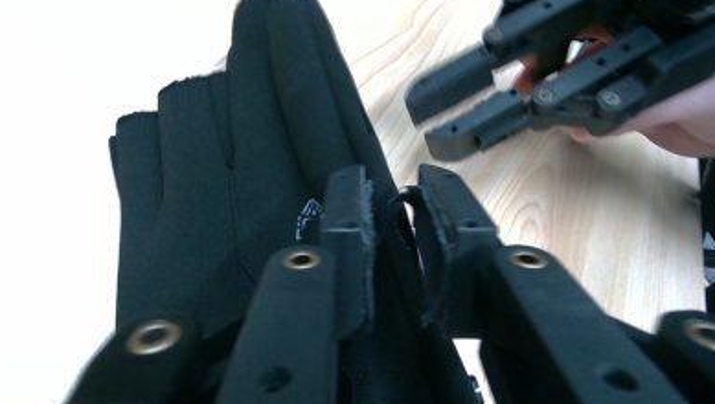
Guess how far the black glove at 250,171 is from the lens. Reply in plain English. Roughly 0.163m.
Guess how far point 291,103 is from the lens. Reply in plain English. Roughly 0.167m.
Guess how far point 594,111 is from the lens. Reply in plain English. Roughly 0.151m.
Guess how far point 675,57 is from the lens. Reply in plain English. Roughly 0.139m.
